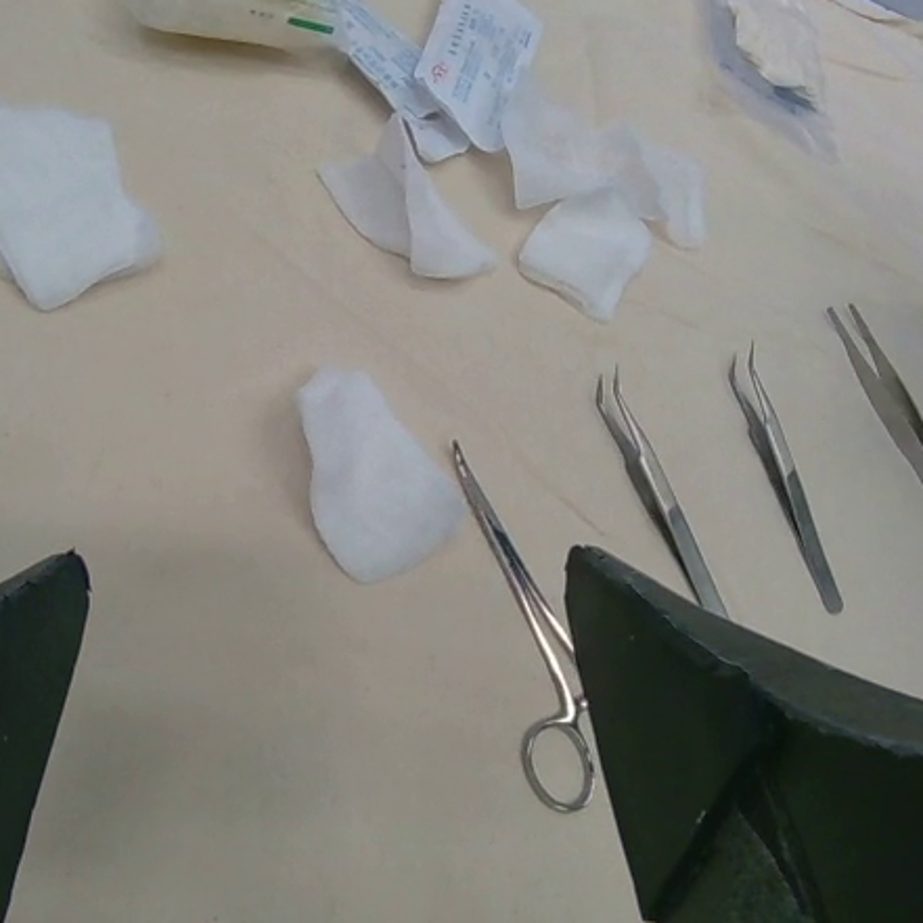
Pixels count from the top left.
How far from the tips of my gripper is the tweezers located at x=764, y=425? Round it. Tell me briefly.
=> Measured from the fingertips, the tweezers located at x=764, y=425 is 28cm away.
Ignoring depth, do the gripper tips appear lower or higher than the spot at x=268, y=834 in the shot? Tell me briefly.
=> The gripper tips are higher in the shot.
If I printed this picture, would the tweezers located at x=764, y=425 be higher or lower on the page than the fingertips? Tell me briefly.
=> The tweezers located at x=764, y=425 is higher in the picture.
